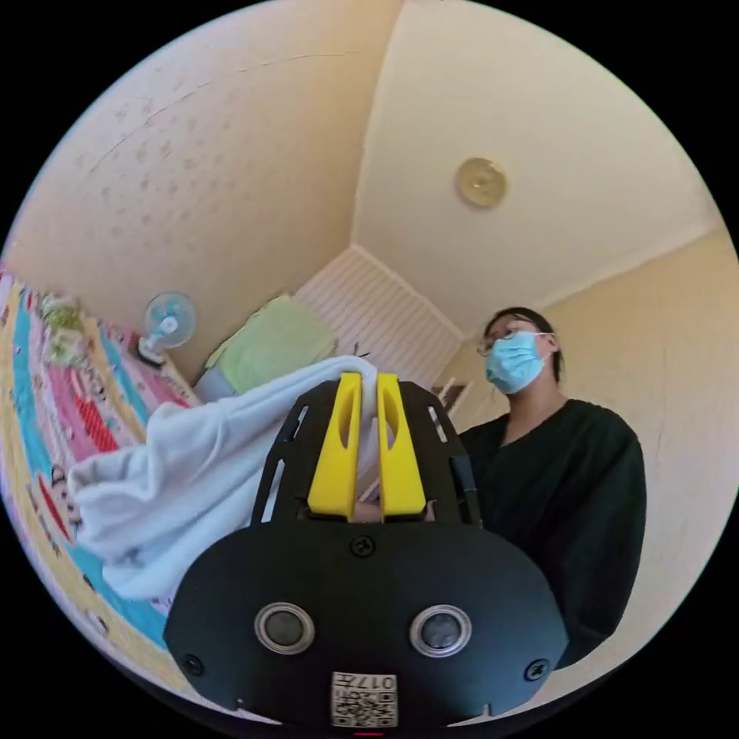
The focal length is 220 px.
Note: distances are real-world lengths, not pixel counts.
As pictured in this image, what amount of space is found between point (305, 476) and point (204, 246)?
1.55 meters

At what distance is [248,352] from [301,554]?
2192 millimetres

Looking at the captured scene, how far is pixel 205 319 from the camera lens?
4.550 ft

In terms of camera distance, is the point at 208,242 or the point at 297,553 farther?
the point at 208,242

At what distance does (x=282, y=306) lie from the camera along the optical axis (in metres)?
2.09

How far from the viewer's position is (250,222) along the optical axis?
1111 millimetres

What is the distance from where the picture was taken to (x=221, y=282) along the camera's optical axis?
51.03 inches

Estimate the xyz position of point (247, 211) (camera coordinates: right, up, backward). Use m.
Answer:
(-0.814, 1.074, -1.008)

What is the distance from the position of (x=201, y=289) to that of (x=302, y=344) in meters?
1.11

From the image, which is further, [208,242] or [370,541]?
[208,242]

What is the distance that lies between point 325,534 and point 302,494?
0.02m

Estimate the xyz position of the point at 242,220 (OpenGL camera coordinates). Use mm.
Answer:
(-858, 1026, -1035)

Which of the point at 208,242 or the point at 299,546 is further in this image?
the point at 208,242

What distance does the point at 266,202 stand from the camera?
107.8 centimetres

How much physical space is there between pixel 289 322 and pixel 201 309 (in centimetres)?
92.1

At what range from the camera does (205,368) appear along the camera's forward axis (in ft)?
5.56

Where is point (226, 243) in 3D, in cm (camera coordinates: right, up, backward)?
(-97.2, 88.7, -107.4)

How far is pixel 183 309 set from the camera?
2.758 feet

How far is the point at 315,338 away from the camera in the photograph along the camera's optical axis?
86.17 inches

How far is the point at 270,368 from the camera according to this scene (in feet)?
6.36

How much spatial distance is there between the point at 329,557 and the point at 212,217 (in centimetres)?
152.4
